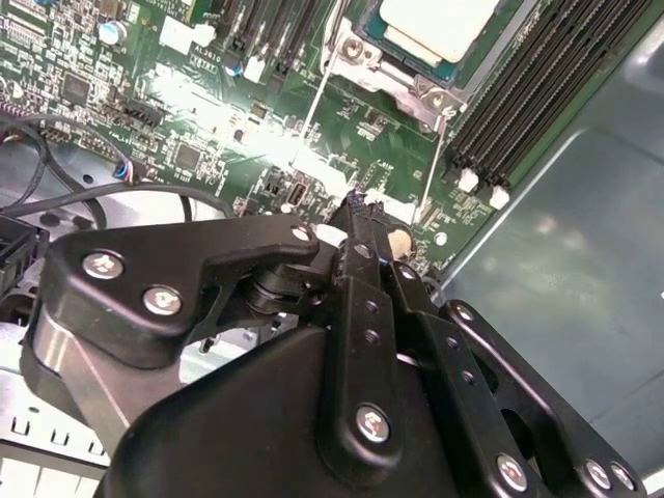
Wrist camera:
(1) Would the chip near column 75, row 92 get closer to the centre if the camera's view shifted right?
(A) yes
(B) no
Solution: (B) no
(2) If the chip near column 75, row 92 were knocked straight sideways toward the closer of the photo's left and right edges, which edge would it head for, right or left?
(A) right
(B) left
Solution: (B) left
